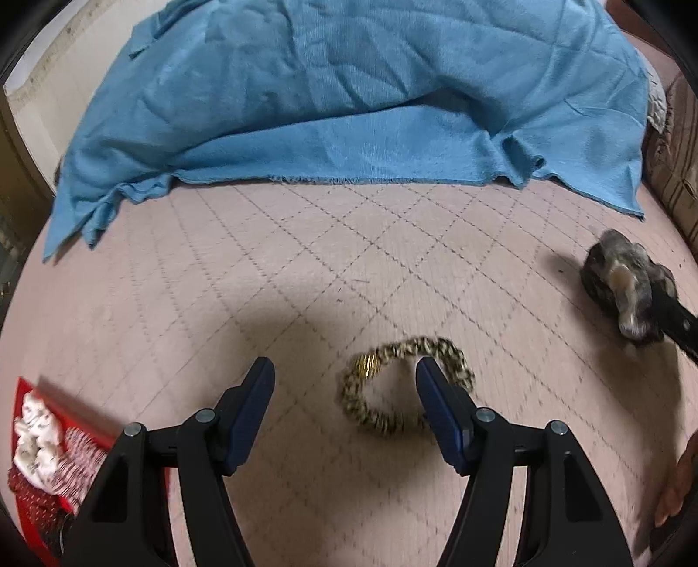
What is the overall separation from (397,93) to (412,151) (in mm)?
65

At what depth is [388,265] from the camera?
0.560 feet

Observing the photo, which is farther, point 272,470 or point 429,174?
point 429,174

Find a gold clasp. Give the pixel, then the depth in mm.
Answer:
(368,366), 130 mm

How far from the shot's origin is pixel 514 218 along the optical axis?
18.7 cm

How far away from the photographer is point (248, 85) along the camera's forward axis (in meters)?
0.20

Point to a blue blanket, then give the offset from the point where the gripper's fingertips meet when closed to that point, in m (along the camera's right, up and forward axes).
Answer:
(349,96), offset (0.003, 0.227, 0.082)

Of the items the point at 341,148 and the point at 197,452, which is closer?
the point at 197,452

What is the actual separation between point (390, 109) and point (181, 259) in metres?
0.25

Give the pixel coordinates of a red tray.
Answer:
(83, 425)

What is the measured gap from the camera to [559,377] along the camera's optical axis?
0.12m

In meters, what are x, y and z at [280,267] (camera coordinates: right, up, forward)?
(-0.045, 0.017, 0.178)

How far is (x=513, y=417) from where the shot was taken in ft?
0.37

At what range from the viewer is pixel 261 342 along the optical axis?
150mm

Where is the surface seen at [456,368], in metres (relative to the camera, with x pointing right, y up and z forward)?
(0.055, -0.038, 0.123)

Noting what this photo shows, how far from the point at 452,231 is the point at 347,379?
128 millimetres

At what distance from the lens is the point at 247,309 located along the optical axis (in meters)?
0.16

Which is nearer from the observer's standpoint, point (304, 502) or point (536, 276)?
point (304, 502)

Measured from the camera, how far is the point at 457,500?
9.5cm

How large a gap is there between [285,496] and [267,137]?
302 millimetres
